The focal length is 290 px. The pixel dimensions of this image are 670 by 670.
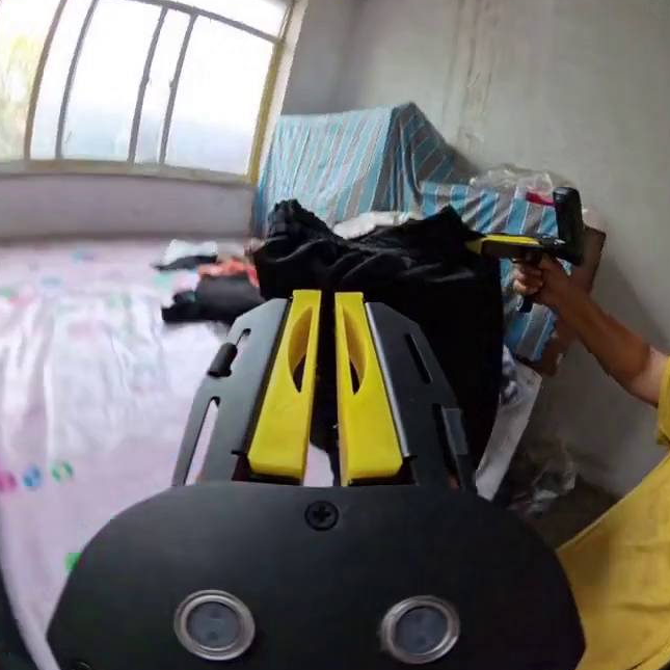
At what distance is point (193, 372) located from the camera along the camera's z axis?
78.6cm

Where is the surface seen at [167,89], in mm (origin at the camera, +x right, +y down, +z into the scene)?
(-1373, -1991, 1604)

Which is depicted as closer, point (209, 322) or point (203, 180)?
point (209, 322)

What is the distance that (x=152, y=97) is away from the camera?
1.557 m

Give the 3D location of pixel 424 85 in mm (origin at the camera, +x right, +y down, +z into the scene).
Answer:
(816, -2072, 1847)

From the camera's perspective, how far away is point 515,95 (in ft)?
4.615

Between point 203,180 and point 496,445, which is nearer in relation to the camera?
point 496,445

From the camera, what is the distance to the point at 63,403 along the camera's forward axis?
1.668ft

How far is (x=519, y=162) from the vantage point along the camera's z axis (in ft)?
5.164

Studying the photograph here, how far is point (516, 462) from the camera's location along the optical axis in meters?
1.389

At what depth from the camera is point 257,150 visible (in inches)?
94.67

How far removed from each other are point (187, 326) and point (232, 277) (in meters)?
0.387

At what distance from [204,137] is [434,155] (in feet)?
6.555

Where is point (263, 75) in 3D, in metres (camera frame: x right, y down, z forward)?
(-0.659, -2.473, 2.040)

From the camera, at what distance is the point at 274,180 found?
2210 millimetres

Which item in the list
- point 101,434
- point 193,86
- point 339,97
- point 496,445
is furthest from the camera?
point 339,97

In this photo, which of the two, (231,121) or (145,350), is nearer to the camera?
(145,350)

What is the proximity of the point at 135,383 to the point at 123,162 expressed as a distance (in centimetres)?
213.4

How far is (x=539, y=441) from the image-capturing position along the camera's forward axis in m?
1.475

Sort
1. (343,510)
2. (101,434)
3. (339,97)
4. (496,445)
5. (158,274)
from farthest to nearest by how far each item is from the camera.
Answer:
1. (339,97)
2. (158,274)
3. (496,445)
4. (101,434)
5. (343,510)

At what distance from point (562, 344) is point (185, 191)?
8.998 ft

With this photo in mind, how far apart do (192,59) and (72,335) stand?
2.495 meters

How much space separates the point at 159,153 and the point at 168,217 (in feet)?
1.945
